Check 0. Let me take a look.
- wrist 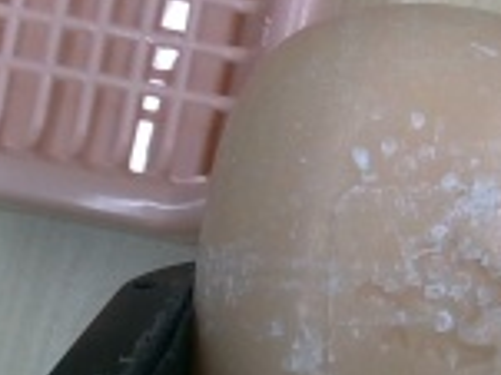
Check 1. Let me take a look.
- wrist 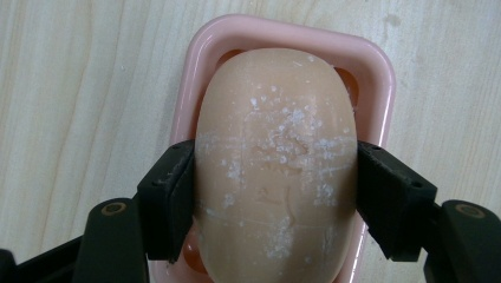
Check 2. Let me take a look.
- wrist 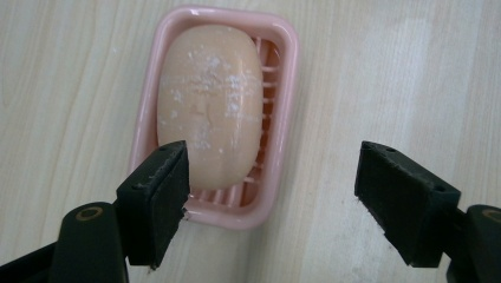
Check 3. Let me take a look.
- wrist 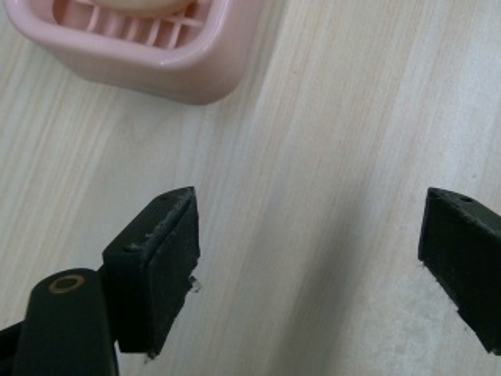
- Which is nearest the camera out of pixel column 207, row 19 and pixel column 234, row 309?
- Pixel column 207, row 19
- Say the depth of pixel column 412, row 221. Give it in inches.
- ~5.2 inches
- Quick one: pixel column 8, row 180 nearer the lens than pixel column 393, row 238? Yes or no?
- No
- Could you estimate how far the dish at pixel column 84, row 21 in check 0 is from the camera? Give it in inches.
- ~6.0 inches
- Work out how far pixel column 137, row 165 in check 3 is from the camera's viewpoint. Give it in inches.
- ~6.0 inches
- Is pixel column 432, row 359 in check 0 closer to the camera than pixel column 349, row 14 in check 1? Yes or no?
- Yes
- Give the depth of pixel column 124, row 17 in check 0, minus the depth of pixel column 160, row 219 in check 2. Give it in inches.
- 3.1 inches
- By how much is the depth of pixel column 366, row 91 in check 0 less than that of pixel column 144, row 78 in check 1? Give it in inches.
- 2.2 inches
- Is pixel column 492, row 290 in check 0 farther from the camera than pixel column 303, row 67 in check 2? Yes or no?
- No
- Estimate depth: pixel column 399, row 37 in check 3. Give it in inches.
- ~5.5 inches
